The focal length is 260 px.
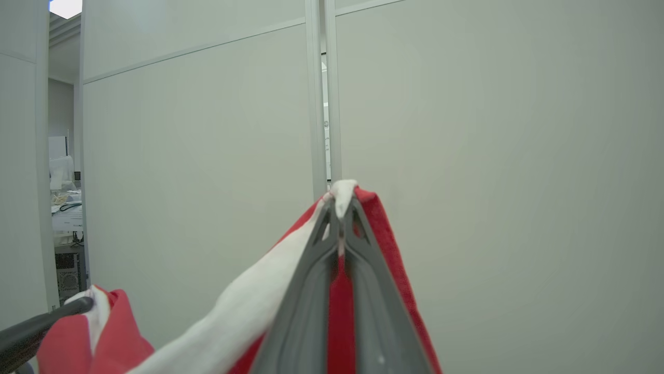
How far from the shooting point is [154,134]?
2.174 ft

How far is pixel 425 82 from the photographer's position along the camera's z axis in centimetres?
47.8

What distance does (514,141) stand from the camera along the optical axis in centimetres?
43.9

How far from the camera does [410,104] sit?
1.599 feet

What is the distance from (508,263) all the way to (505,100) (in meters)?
0.290

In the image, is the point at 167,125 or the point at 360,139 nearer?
the point at 360,139

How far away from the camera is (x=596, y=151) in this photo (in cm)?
40.8

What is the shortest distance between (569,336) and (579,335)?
1.6 centimetres

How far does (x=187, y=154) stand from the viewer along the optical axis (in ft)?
2.098

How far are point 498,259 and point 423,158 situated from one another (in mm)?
227

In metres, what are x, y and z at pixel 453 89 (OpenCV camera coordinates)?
(0.225, -0.177, 0.466)

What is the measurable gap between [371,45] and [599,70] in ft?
1.303

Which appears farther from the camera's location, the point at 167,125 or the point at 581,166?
the point at 167,125

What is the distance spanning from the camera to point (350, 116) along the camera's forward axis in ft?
1.723

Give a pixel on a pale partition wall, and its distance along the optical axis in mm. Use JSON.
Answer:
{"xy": [467, 156], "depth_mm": 462}

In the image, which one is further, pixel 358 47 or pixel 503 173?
pixel 358 47

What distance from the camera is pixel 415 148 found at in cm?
48.8

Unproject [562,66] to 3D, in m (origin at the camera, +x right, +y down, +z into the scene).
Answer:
(0.392, -0.203, 0.415)
